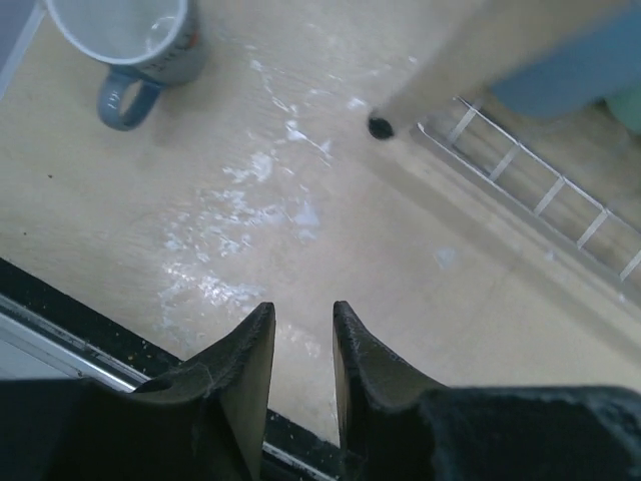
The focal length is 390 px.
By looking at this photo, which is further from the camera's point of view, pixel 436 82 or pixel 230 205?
pixel 230 205

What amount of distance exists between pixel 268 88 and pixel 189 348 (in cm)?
20.9

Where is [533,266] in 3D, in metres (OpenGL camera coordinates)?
(0.165, -0.017, -0.307)

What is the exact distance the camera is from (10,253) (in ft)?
0.964

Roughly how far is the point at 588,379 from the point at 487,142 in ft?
0.705

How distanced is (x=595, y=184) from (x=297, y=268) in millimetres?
240

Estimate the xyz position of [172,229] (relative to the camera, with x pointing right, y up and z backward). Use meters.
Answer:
(-0.116, 0.011, -0.295)

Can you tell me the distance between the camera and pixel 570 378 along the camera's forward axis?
0.321 m

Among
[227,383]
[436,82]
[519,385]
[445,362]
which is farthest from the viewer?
[445,362]

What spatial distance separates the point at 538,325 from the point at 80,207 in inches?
14.58

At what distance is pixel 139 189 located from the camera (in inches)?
11.43

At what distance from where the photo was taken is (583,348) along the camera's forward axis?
318 mm

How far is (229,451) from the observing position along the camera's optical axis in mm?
68

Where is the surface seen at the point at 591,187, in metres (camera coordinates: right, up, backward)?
(0.207, 0.044, -0.300)

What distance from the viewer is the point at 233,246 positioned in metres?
0.298

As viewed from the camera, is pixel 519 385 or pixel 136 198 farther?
pixel 136 198

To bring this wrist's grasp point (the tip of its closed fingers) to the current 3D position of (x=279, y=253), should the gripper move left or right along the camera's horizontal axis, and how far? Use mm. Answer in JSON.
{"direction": "left", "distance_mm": 27}

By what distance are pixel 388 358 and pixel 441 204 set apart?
0.748 ft

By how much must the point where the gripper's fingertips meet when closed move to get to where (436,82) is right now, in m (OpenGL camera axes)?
(0.056, 0.094, -0.018)

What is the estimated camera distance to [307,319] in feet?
1.010

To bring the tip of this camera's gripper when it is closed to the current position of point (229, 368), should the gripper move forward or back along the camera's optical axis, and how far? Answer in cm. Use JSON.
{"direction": "back", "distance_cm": 6.4}

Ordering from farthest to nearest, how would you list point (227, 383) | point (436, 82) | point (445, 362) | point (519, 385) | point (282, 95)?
point (445, 362), point (282, 95), point (436, 82), point (227, 383), point (519, 385)

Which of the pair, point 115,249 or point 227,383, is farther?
point 115,249

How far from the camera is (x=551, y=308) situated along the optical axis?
1.024ft

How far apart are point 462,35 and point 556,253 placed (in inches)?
9.25

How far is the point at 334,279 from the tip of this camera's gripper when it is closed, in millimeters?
157

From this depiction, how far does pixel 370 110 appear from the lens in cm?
28.7
